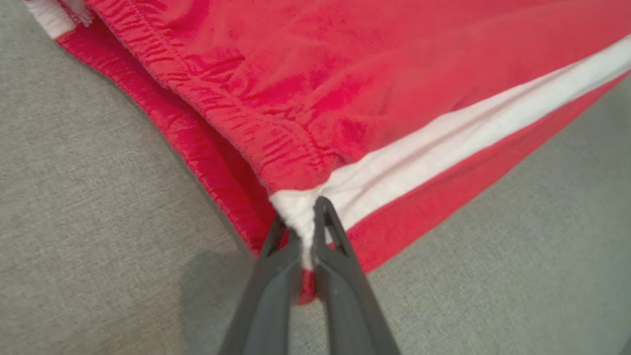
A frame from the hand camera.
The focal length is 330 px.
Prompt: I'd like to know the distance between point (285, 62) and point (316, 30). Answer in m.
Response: About 0.035 metres apart.

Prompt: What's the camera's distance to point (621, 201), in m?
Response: Close to 0.280 metres.

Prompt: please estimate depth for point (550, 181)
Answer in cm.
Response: 24.8 centimetres or so.

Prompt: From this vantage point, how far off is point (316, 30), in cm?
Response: That's 19.0 centimetres.

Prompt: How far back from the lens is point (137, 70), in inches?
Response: About 6.5 inches from the camera.

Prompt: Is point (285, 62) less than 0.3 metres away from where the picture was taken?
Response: yes

